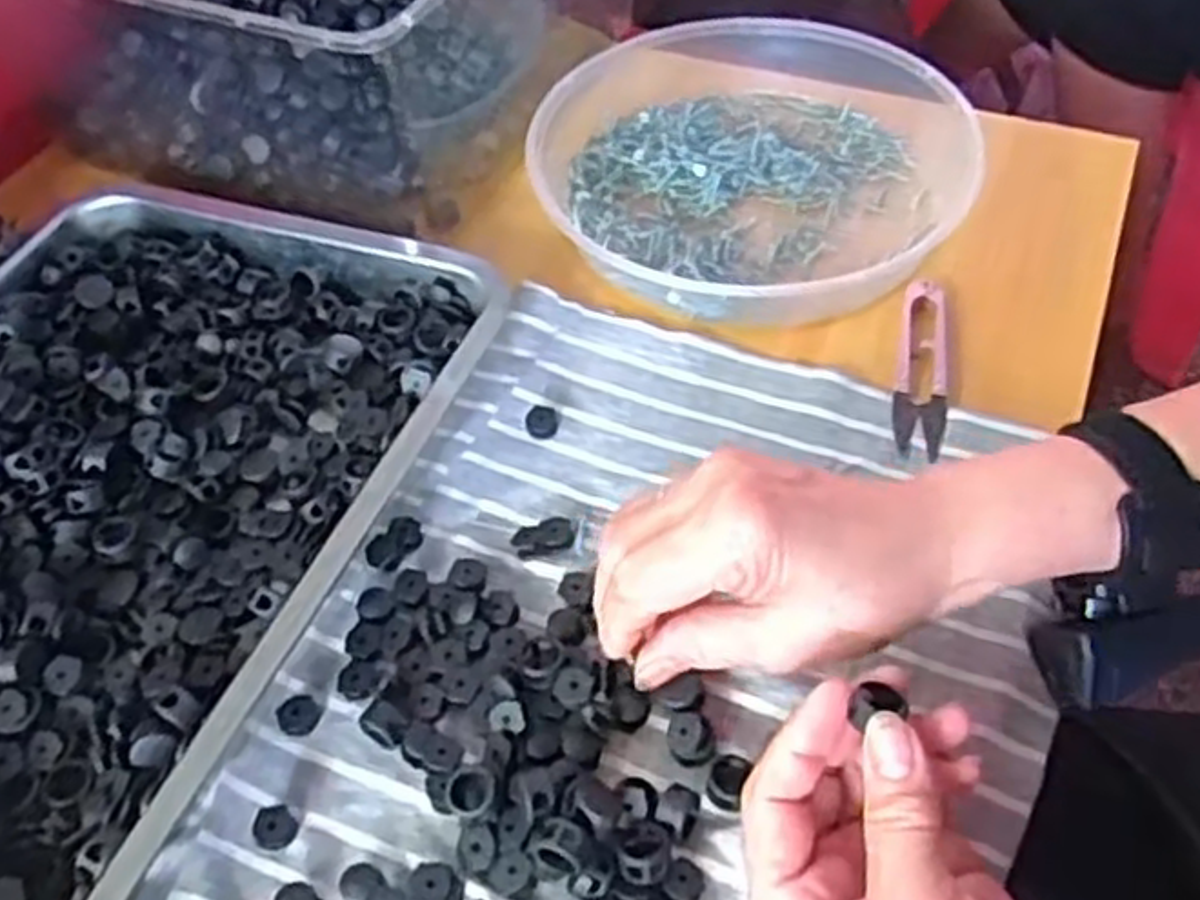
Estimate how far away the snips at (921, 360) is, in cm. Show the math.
Edges: (932, 280), (916, 457)
Physical span ≈ 8.1 cm
Span in the image = √((932 - 916)² + (457 - 280)²) = 178 px
Focal length ≈ 1150 px
Depth = focal length × physical span / span in the image = 1150 × 8.1 / 178 = 52.3 cm
